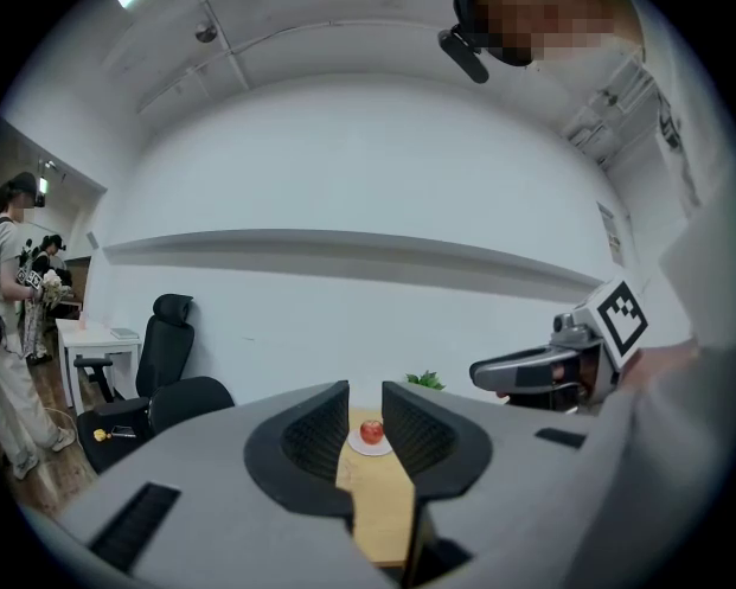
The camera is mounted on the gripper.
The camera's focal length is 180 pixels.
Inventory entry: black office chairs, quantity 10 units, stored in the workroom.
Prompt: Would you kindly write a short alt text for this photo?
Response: A wide-angle view from a gripper in a white-walled room, with a table ahead, office chairs to the left and people nearby.

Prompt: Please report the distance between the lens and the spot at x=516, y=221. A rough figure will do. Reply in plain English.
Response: Roughly 0.69 metres.

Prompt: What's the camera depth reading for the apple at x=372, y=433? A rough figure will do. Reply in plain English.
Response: Estimated at 0.49 metres.

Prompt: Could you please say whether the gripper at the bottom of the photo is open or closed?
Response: The gripper is open, with a gap between its two jaws.

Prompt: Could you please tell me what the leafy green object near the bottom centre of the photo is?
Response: It is a plant with green leaves.

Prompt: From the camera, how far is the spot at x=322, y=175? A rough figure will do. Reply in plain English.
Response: The depth is 0.73 metres.

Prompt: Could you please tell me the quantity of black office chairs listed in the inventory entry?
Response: 10 units

